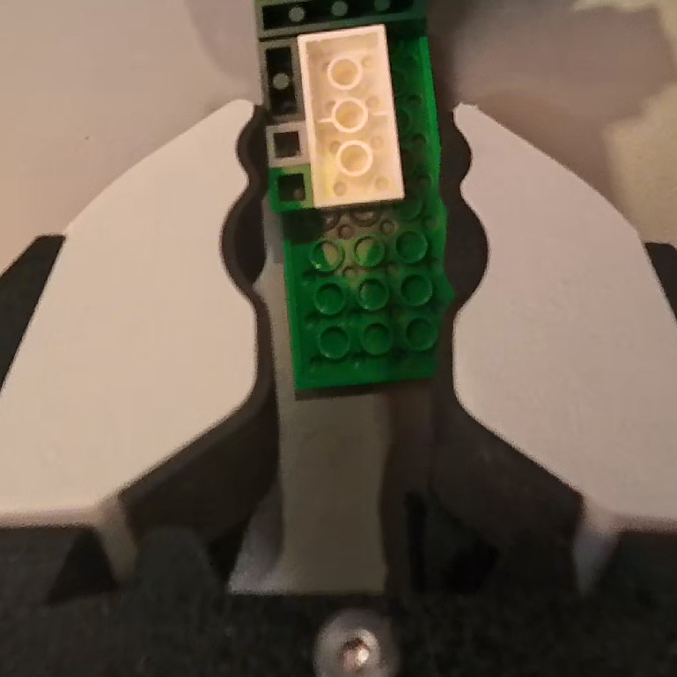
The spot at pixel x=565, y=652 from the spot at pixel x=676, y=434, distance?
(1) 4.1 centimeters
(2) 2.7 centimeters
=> 2
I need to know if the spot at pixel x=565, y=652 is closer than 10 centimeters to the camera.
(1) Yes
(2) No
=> 1
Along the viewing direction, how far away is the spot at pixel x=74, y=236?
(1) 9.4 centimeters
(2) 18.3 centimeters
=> 1
